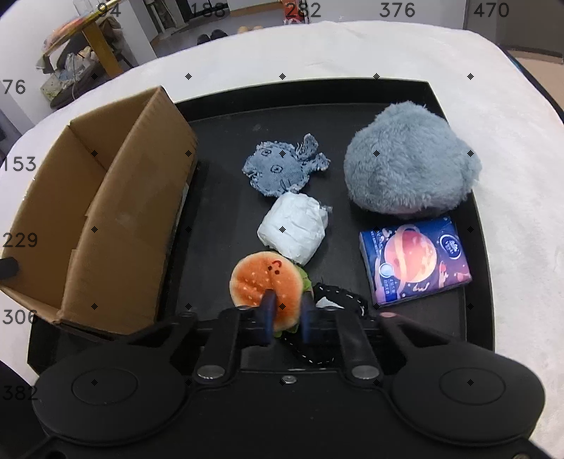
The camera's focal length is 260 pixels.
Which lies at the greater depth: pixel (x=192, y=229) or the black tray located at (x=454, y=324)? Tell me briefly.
That would be pixel (x=192, y=229).
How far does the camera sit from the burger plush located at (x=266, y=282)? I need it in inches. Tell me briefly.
That's 5.5 inches.
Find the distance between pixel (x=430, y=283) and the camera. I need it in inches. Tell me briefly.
It's 5.9 inches away.
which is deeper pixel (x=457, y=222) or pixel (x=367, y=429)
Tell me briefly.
I think pixel (x=457, y=222).
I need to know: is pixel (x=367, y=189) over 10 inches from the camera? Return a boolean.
false
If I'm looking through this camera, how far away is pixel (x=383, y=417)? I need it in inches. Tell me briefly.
It's 1.6 inches away.
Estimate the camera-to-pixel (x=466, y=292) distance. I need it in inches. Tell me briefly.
6.2 inches.
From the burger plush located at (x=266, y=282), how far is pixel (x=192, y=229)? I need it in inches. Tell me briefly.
approx 4.5 inches
